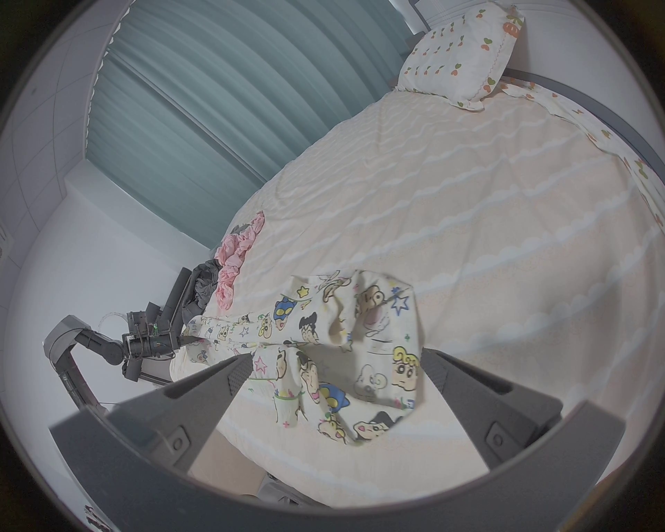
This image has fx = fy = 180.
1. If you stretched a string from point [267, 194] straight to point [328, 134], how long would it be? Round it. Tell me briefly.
The distance of point [267, 194] from point [328, 134] is about 52 centimeters.
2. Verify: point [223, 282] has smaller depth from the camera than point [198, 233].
yep
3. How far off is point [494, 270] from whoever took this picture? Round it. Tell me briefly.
From the viewpoint of this photo, point [494, 270] is 15 centimeters away.
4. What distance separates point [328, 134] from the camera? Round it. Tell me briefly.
The range from the camera to point [328, 134] is 93 centimeters.
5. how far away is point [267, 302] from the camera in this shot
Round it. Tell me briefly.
Along the camera's viewing axis, point [267, 302] is 39 centimeters out.
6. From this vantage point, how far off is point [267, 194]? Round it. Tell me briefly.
Point [267, 194] appears at a camera distance of 101 centimeters.
